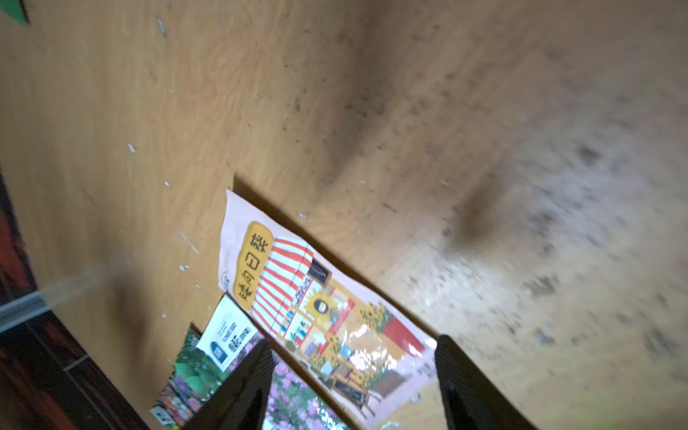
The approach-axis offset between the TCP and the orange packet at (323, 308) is 6 cm.
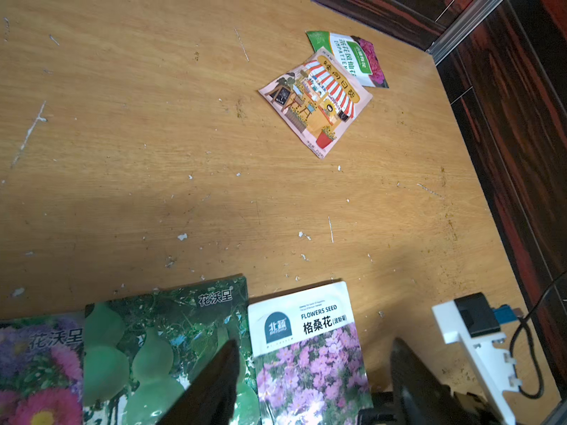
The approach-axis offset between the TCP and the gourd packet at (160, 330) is 7 cm.
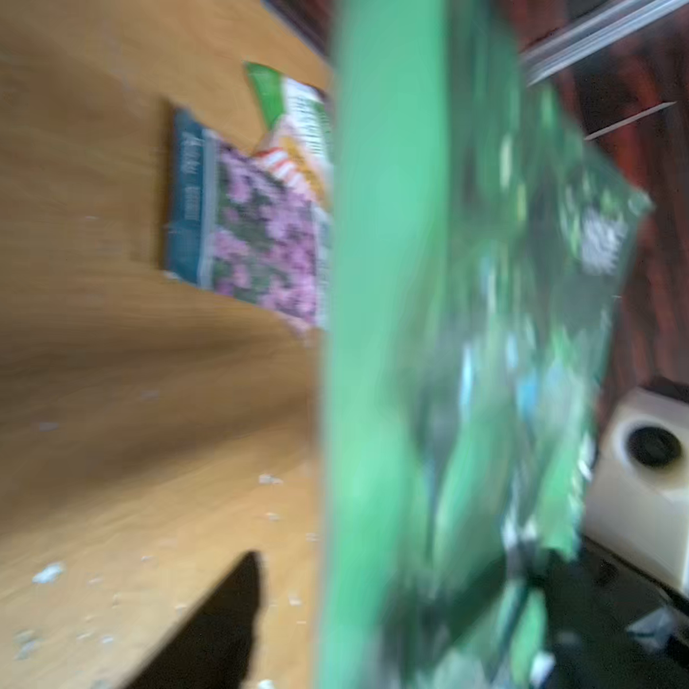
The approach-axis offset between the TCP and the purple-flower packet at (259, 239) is 23 cm.
